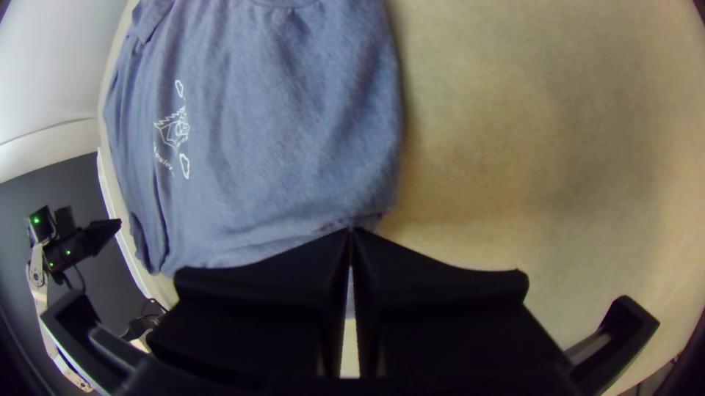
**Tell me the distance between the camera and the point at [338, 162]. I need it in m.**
0.112 metres.

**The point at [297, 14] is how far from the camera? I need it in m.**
0.106 metres.

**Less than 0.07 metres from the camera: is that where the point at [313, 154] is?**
No.

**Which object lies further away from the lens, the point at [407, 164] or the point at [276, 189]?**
The point at [276, 189].

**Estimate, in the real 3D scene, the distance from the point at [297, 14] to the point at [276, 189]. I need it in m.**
0.093 metres.

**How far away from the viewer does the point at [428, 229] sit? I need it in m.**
0.108 metres.

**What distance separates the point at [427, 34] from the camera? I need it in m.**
0.089 metres.

